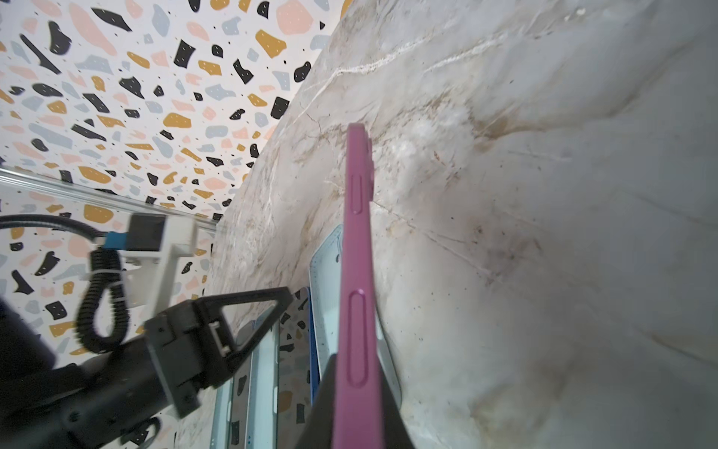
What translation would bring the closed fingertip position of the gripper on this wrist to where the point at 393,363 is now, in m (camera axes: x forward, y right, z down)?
(0.076, 0.028, 0.039)

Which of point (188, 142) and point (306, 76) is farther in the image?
point (188, 142)

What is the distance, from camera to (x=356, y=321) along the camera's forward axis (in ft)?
0.215

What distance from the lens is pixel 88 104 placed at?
54.2cm

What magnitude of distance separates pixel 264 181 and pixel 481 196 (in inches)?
18.79

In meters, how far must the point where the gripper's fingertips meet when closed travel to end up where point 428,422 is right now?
0.085

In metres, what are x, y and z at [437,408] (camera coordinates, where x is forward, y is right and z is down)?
(0.141, 0.047, 0.097)

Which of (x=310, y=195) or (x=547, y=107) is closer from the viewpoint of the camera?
(x=547, y=107)

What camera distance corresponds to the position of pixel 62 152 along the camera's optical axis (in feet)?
2.049

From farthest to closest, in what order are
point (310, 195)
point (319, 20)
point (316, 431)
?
point (319, 20)
point (310, 195)
point (316, 431)

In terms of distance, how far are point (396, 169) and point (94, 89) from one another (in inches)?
26.73

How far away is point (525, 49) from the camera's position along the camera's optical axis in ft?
0.500

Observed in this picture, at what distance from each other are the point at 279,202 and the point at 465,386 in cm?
37.0

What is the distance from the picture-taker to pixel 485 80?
0.556ft

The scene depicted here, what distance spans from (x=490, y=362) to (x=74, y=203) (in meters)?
1.046

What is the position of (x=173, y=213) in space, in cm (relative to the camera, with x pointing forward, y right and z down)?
(84.2, -60.2, -2.9)

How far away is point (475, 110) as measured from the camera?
0.170m

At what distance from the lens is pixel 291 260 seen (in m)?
0.337

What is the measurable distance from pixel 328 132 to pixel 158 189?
691 millimetres

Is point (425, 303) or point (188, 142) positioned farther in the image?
point (188, 142)

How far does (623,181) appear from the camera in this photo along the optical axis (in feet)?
0.343

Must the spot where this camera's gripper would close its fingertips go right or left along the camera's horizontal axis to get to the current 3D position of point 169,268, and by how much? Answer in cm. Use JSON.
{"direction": "left", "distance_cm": 15.1}

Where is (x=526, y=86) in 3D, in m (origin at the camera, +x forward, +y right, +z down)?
(0.147, 0.100, -0.074)

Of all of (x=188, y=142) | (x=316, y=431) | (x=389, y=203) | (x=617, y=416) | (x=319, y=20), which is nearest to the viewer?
(x=316, y=431)

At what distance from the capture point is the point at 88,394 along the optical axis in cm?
16.3

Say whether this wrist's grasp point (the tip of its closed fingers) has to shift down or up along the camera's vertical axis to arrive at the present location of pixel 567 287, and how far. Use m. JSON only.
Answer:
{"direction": "up", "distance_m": 0.024}

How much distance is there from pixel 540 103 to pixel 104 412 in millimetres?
318
